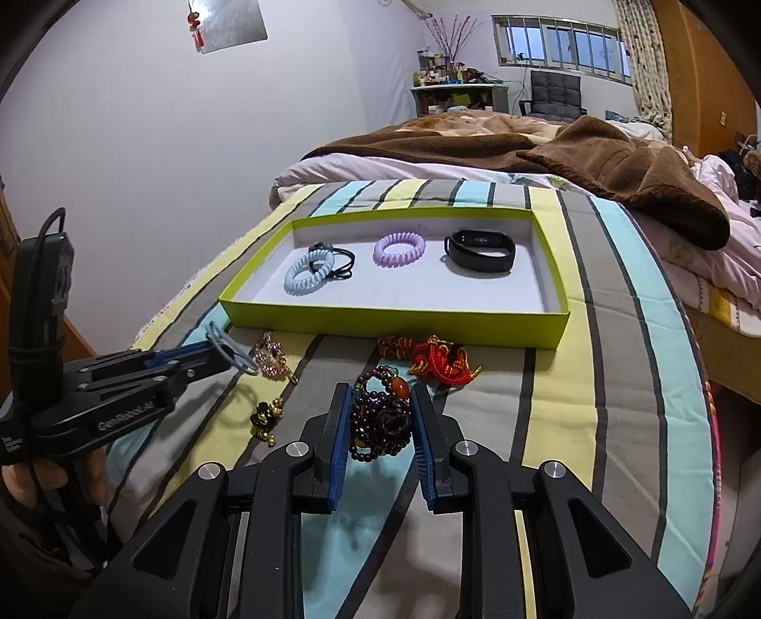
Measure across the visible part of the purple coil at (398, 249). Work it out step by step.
Actual span: about 4.9 cm
Endpoints: (374, 249), (424, 249)
Span in the image = 424 - 374 = 50 px
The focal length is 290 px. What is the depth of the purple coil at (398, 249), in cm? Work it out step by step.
Depth = focal length * actual span / span in the image = 290 * 4.9 / 50 = 28.4 cm
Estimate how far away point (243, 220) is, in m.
1.27
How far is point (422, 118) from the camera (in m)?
0.98
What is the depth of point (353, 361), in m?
0.20
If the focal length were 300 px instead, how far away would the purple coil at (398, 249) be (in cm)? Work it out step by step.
Depth = focal length * actual span / span in the image = 300 * 4.9 / 50 = 29.4 cm
